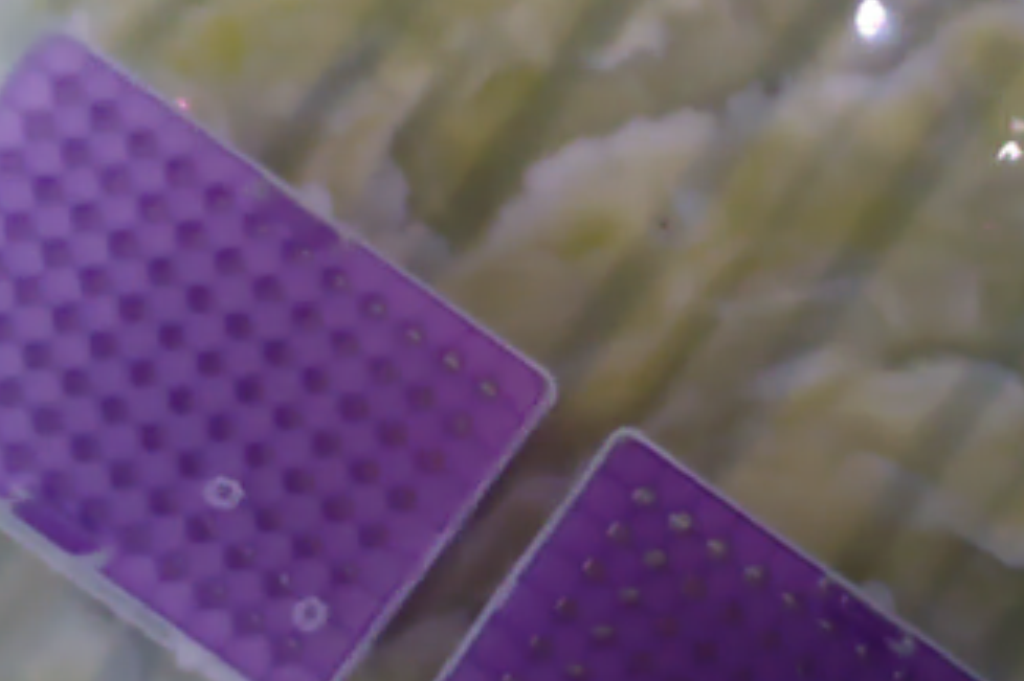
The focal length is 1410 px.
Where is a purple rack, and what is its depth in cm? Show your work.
Location: (237, 415)
Edges: (52, 543), (298, 206)
Span in pixels = sqrt((298 - 52)**2 + (543 - 206)**2) = 417 px
Physical span ~ 7.9 cm
Distance from the camera = focal length * physical span / span in pixels = 1410 * 7.9 / 417 = 26.7 cm
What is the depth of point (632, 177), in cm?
32.3
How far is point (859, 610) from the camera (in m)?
0.276
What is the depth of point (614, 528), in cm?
27.3
